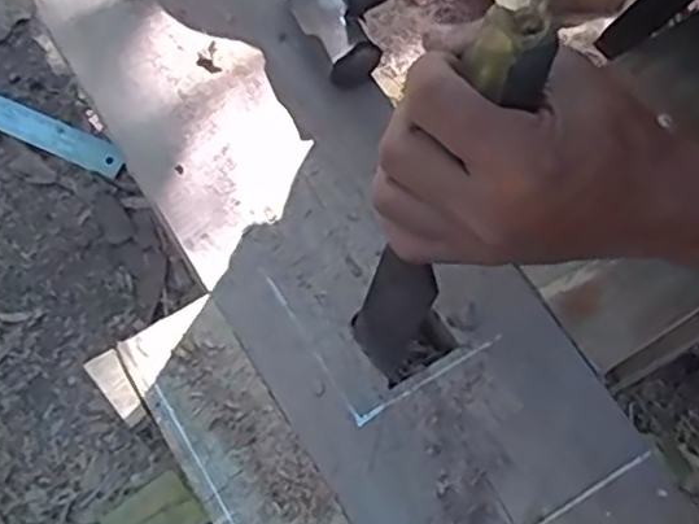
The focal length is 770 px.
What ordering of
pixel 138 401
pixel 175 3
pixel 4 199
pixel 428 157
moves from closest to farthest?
pixel 428 157 → pixel 138 401 → pixel 175 3 → pixel 4 199

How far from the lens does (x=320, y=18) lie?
504 millimetres

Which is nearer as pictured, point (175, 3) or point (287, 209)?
point (287, 209)

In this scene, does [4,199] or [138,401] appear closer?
[138,401]

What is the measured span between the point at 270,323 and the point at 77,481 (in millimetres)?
363

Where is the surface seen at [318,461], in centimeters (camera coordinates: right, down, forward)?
(-1.8, 11.7, 44.3)

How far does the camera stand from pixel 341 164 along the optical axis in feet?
1.687

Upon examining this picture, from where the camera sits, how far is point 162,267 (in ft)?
2.602

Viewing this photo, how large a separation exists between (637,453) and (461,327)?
0.126 meters

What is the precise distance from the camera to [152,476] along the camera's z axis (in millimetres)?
716

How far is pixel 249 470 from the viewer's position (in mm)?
440

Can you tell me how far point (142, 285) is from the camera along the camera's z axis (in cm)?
78.8

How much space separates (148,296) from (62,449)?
16.9 cm

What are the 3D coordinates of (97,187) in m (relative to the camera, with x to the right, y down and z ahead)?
(-0.266, -0.077, 0.823)

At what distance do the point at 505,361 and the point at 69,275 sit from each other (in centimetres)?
50.6

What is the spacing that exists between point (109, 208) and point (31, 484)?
28.6 centimetres

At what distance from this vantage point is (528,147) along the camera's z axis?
277 millimetres

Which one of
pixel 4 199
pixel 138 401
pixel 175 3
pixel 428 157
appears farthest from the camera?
pixel 4 199

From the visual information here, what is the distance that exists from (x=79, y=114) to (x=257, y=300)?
0.487m

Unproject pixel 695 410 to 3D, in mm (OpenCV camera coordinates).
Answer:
(337, 146, 744)

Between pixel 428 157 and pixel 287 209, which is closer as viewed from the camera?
pixel 428 157

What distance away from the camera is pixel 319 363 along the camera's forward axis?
0.465 m

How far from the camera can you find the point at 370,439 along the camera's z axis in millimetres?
449
